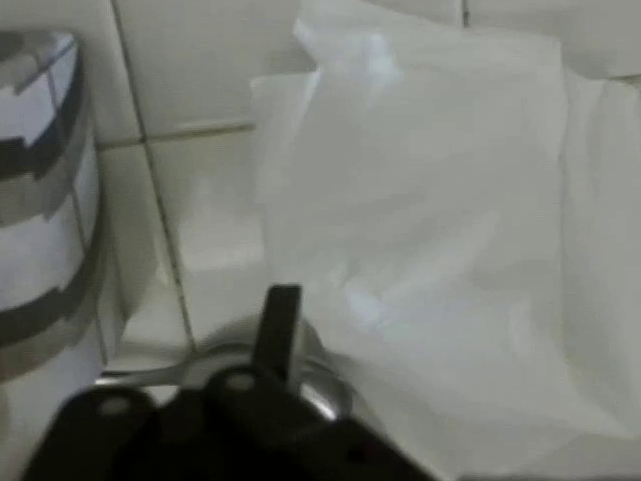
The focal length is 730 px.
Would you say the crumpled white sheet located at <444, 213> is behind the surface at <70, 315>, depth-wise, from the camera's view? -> yes
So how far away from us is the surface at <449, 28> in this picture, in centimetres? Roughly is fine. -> 23 centimetres
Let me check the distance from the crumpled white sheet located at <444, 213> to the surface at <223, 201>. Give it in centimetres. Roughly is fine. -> 8 centimetres
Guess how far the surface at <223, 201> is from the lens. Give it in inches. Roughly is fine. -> 10 inches
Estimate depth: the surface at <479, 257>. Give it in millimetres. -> 262 millimetres
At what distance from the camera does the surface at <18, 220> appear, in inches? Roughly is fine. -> 7 inches
